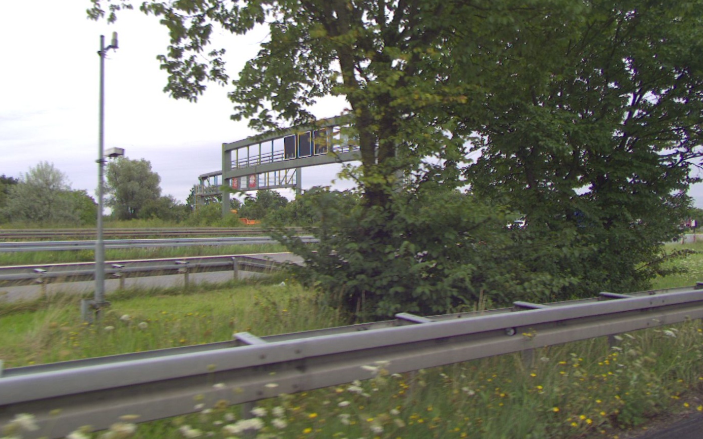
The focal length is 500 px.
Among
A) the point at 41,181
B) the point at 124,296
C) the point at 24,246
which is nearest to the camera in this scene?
the point at 124,296

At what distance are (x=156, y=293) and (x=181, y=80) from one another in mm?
4229

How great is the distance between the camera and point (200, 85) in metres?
6.93

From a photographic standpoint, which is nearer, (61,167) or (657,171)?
(657,171)

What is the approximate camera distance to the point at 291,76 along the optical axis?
689 centimetres

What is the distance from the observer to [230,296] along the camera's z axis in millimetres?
9387

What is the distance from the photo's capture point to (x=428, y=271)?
5.43 metres

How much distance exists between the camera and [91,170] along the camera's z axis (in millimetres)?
6402

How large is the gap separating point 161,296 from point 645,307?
7.35 m

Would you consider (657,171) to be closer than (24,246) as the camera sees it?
Yes

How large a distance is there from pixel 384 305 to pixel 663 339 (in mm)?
2882

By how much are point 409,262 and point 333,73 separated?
2035 mm

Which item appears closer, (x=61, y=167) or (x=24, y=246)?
(x=24, y=246)

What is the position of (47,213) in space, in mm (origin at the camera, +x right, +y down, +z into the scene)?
(-20512, -358, 32115)

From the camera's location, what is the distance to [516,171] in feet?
41.8

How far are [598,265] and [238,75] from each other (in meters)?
7.44

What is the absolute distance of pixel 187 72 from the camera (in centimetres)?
680

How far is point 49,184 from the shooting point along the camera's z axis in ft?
107

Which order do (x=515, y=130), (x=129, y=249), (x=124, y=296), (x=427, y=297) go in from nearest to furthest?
(x=427, y=297) < (x=124, y=296) < (x=515, y=130) < (x=129, y=249)

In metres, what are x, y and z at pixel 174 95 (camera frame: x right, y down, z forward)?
(-2.54, -1.72, 6.95)

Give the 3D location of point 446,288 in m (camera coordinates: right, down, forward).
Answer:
(0.94, 0.66, 5.17)

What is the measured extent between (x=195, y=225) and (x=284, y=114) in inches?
1354

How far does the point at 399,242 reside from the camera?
5290 mm
